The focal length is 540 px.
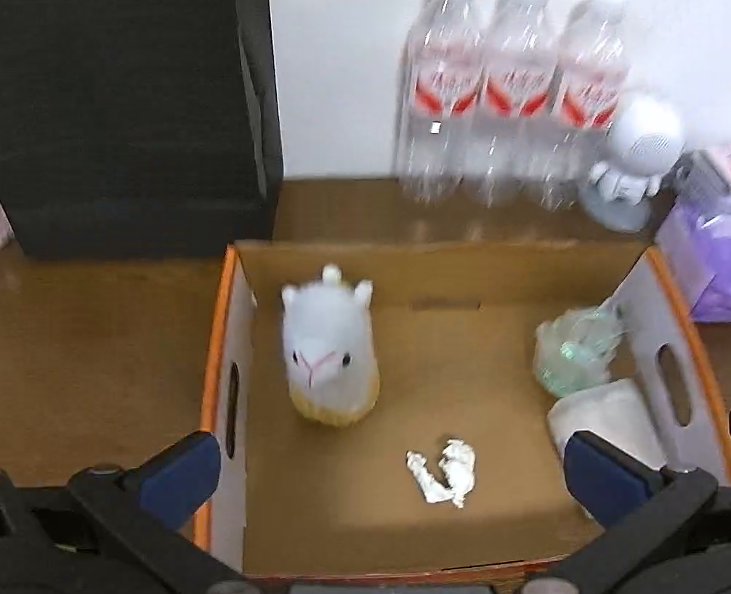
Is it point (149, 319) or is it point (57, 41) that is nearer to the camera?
point (57, 41)

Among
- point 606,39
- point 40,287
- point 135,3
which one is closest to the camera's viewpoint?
point 135,3

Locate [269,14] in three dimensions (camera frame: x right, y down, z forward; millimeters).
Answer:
(-82, -233, 400)

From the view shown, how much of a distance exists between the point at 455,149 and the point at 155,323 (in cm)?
29.6

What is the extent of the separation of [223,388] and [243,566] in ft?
0.37

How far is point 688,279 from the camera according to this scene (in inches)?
16.29

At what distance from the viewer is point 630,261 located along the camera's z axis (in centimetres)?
40.2

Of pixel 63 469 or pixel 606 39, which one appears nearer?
pixel 63 469

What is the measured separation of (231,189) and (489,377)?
0.24 m

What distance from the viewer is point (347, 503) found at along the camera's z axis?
0.33 meters

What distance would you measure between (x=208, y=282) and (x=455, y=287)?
203 millimetres

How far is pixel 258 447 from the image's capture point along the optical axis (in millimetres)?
352

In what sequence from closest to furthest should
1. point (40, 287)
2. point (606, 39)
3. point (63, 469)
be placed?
point (63, 469) < point (606, 39) < point (40, 287)

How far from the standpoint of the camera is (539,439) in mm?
359

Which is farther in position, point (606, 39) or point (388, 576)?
point (606, 39)

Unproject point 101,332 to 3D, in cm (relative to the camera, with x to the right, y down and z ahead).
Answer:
(-21.8, 2.9, 40.9)

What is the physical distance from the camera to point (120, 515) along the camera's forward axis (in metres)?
0.08

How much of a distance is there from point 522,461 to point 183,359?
0.849 feet

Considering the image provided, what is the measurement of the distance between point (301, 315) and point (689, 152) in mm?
479

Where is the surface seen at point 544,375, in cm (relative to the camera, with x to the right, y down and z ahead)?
(12.5, 5.5, 36.4)

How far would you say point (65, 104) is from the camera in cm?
33.7

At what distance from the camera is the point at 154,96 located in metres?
0.34

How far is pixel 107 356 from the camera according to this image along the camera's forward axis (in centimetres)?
39.6
